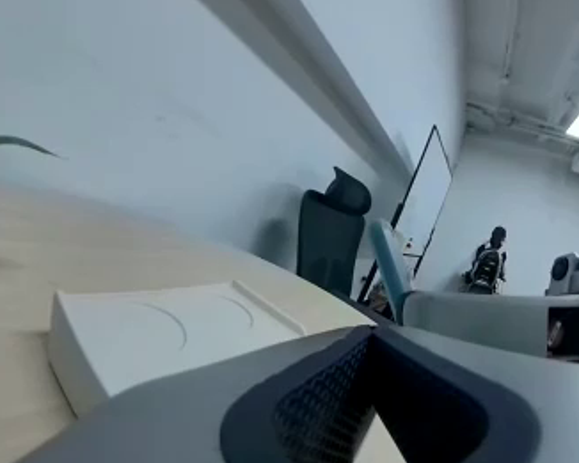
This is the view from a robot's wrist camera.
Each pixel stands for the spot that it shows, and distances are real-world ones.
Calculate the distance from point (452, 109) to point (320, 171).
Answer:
About 206 cm
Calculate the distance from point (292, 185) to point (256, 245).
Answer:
About 32 cm
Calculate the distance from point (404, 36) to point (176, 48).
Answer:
About 113 cm
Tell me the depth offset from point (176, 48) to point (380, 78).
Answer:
About 47 cm
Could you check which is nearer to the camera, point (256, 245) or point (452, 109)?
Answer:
Point (256, 245)
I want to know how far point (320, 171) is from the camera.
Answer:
About 135 cm
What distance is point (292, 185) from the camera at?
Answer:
About 124 cm
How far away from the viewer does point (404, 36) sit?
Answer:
About 107 cm
